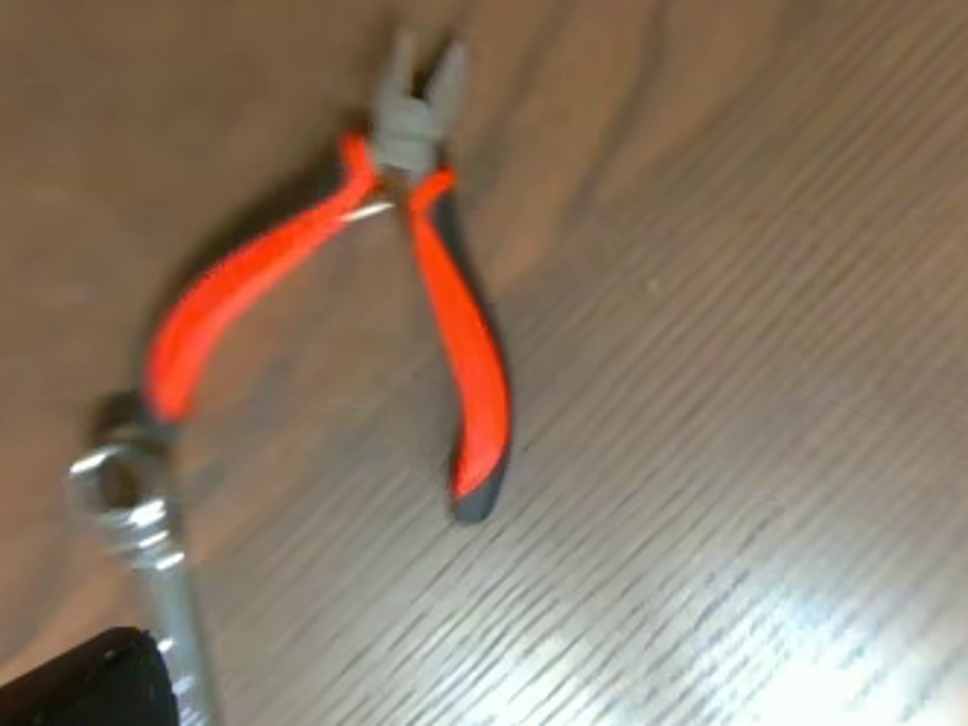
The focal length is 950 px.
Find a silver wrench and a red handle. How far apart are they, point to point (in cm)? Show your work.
Silver wrench: at (115, 476), depth ≈ 22.2 cm
Red handle: at (258, 263), depth ≈ 20.8 cm
Offset in the image plane ≈ 6.2 cm
Depth offset = 22.2 - 20.8 = 1.4 cm
Straight-line distance = √(offset in the image plane² + depth offset²) = √(6.2² + 1.4²) = 6.4 cm
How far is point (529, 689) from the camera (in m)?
0.242
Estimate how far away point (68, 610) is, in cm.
22.7
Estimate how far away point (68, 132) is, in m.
0.207
